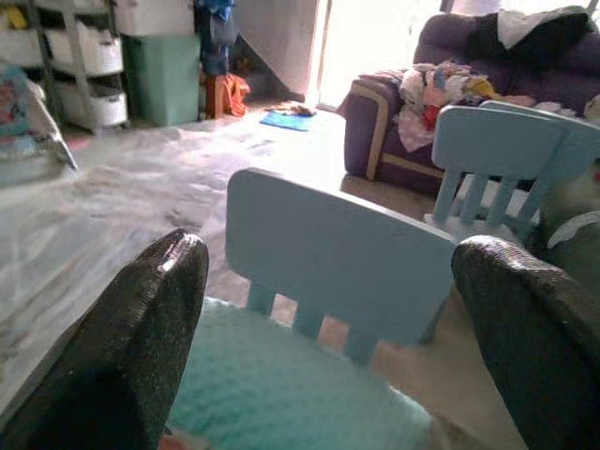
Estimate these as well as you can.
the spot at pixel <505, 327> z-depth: 80 mm
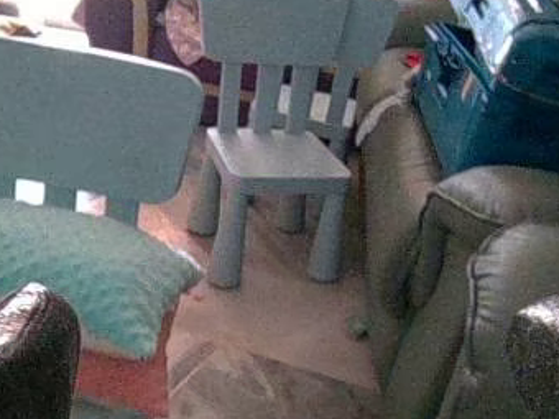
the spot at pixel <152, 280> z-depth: 812 mm
